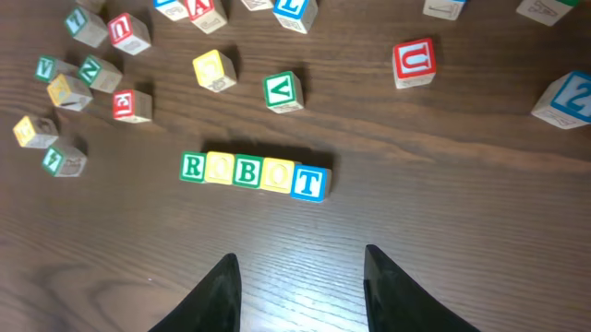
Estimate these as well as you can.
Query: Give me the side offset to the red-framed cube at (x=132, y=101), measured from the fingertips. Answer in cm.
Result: 17.9 left
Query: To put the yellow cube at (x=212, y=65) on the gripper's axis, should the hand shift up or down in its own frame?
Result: up
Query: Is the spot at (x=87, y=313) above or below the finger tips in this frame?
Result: Below
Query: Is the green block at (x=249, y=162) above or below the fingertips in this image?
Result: Above
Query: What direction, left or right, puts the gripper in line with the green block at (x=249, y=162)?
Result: left
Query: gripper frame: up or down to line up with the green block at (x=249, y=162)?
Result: down
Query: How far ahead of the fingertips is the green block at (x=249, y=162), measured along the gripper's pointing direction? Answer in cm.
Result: 18.8
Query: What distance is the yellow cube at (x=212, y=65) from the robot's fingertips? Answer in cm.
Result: 25.9
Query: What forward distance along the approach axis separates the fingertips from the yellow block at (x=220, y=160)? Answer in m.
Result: 0.198
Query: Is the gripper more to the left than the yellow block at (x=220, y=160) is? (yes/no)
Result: No
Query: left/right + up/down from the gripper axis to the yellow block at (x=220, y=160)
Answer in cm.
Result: 7.2 left; 4.8 down
